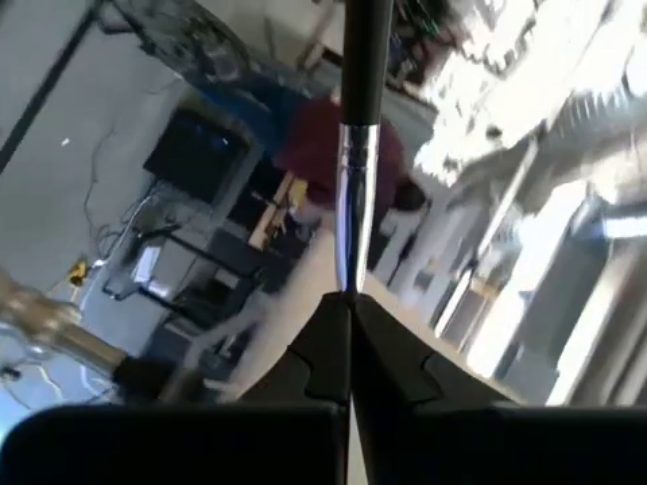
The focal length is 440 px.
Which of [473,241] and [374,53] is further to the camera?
[473,241]

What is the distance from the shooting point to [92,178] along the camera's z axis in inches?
89.37

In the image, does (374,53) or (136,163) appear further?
(136,163)

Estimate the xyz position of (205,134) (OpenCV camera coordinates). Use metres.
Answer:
(-0.746, -0.686, 2.736)

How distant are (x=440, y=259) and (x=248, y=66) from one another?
2.481 m

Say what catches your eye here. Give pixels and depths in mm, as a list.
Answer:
- paintbrush (355, 150): 83 mm

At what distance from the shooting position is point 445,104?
148.04 inches

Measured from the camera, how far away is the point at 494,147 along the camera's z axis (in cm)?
379.9

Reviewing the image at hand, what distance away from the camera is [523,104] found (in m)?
3.686

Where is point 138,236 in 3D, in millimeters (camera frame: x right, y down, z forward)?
(-1354, -45, 3148)

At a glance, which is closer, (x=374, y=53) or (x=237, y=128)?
(x=374, y=53)

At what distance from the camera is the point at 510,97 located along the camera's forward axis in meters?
3.685

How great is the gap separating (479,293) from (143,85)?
2.909 meters

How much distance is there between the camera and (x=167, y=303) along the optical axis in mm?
3423

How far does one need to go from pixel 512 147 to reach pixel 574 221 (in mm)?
936

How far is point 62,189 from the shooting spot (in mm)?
2073

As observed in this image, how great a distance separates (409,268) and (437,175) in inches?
33.69

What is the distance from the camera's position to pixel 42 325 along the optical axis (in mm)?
267
